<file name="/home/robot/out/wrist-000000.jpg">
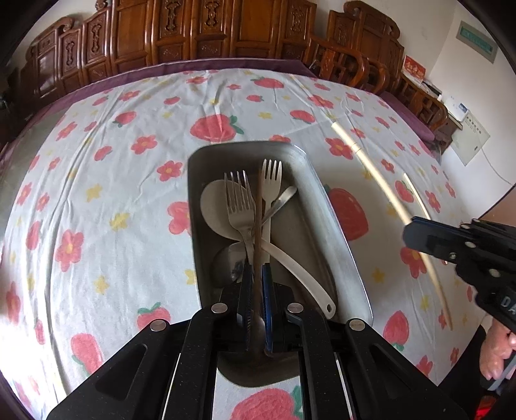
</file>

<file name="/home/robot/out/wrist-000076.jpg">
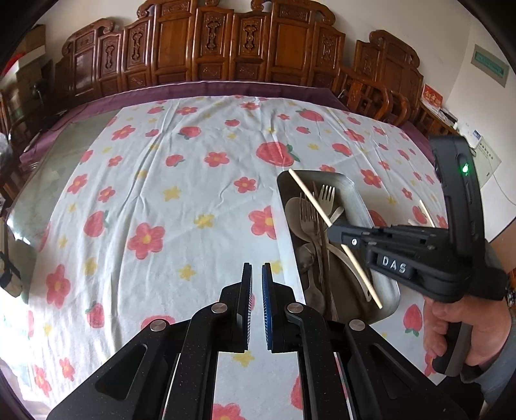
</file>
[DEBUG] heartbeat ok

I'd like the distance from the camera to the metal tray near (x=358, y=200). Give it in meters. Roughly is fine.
0.25 m
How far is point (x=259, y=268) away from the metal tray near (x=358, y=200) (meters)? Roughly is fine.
0.16 m
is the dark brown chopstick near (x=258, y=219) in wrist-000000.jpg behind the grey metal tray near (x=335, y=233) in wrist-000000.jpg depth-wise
yes
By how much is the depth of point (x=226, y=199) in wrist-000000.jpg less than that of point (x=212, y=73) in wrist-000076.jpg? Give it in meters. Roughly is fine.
0.73 m
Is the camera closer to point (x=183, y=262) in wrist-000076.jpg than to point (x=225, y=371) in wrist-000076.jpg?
no
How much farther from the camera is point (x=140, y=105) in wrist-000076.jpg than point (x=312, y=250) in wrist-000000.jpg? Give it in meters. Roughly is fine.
0.27 m
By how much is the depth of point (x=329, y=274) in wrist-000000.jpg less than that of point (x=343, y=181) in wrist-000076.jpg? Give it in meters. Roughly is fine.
0.09 m
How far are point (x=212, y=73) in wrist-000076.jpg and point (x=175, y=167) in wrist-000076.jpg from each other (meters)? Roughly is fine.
0.99 m
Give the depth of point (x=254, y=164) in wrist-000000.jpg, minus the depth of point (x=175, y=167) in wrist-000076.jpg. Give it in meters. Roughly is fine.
-0.10 m
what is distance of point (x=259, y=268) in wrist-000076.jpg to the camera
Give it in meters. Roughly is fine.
0.24 m
